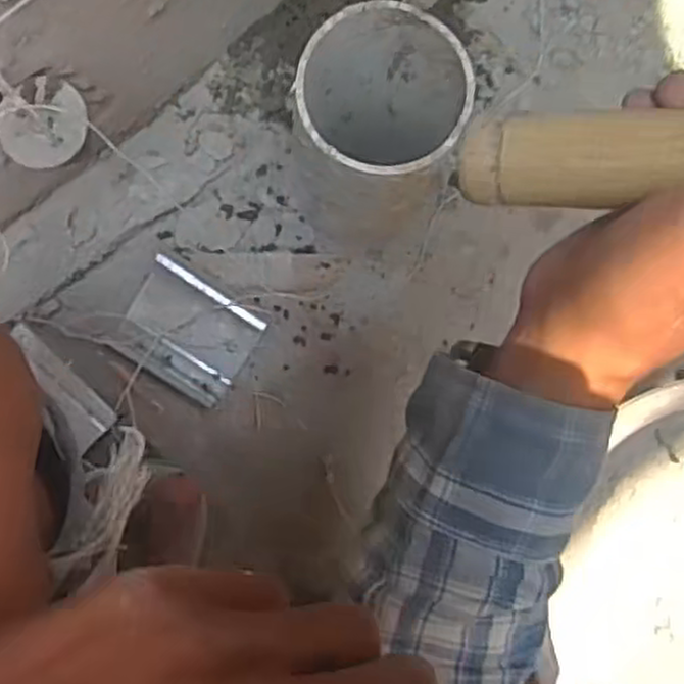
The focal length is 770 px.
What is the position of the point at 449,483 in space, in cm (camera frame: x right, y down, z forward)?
(3.8, 5.0, 27.4)

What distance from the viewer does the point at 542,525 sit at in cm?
26.5

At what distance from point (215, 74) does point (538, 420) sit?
34.9cm

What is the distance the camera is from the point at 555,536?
0.881 feet

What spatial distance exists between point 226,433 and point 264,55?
266mm

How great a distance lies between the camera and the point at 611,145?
24.9 cm

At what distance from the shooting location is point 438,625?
283 millimetres

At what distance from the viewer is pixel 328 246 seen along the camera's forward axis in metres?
0.572

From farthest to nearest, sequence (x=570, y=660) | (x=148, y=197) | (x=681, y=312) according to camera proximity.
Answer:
(x=148, y=197) > (x=570, y=660) > (x=681, y=312)

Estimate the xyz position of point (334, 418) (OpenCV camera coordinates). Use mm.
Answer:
(-6, 56, 571)

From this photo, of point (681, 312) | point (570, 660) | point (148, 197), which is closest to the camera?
point (681, 312)

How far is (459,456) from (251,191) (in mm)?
333

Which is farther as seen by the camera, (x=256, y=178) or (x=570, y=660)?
(x=256, y=178)

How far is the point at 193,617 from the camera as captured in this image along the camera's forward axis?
0.146 metres

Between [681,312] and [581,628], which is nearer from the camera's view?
[681,312]

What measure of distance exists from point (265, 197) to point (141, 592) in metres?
0.430

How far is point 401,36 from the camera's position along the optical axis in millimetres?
413

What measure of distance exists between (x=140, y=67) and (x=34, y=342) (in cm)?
20.2

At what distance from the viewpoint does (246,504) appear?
561mm

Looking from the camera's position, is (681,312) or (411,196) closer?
(681,312)

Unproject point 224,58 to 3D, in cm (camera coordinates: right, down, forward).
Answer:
(-7.6, -18.3, 49.3)

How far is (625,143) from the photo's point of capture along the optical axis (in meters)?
0.247

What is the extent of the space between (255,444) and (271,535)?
66 millimetres
